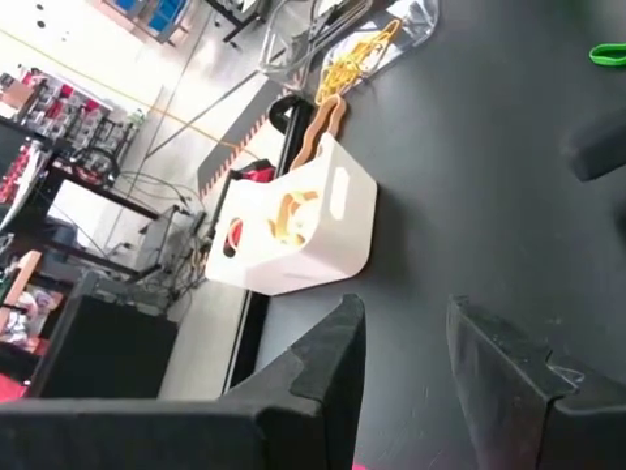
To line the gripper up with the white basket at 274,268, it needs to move 11 centimeters left.
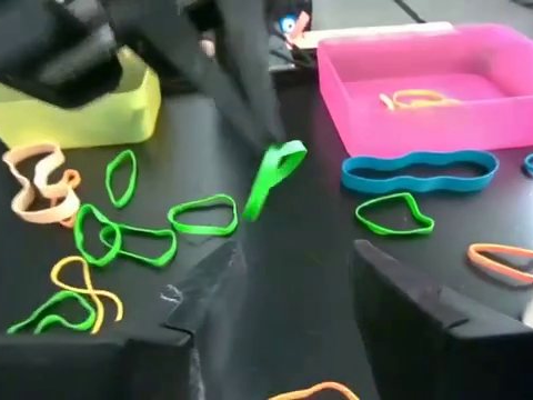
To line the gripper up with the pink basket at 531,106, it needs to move 25 centimeters right.
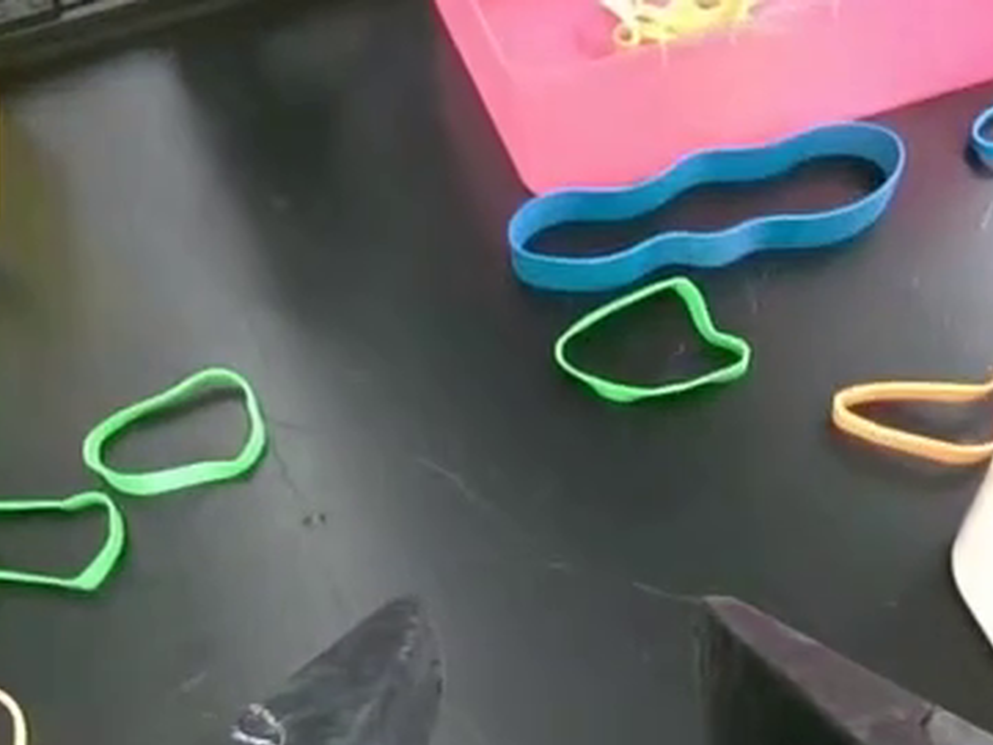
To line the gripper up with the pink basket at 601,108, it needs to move 3 centimeters right.
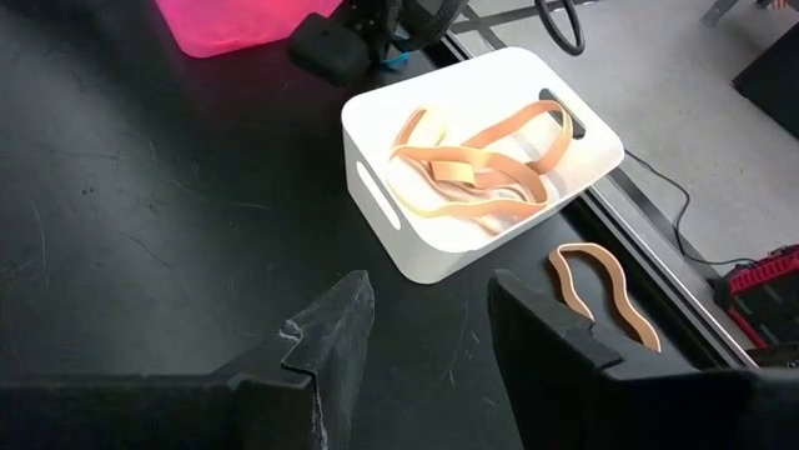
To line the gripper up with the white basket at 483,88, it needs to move 7 centimeters right.
